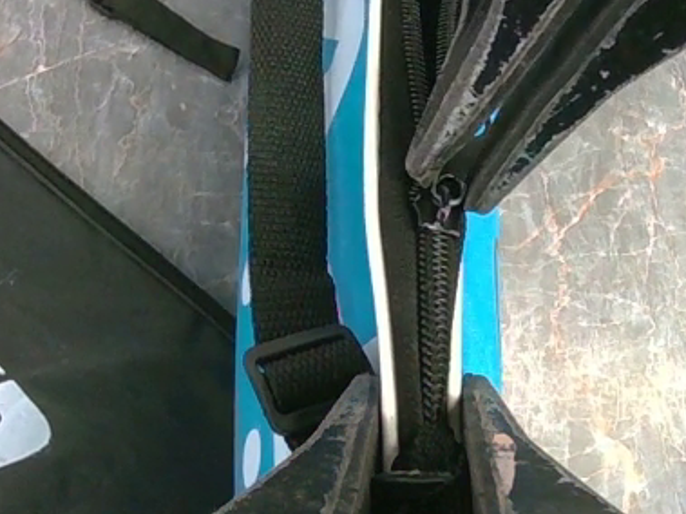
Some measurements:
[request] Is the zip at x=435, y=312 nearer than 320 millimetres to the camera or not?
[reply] yes
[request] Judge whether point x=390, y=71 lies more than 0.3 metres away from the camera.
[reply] no
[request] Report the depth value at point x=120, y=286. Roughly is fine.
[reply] 36 centimetres
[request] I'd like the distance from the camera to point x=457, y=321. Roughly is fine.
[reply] 13 centimetres
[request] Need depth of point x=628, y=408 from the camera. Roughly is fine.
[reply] 39 centimetres
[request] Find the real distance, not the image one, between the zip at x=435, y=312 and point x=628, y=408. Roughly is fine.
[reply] 30 centimetres
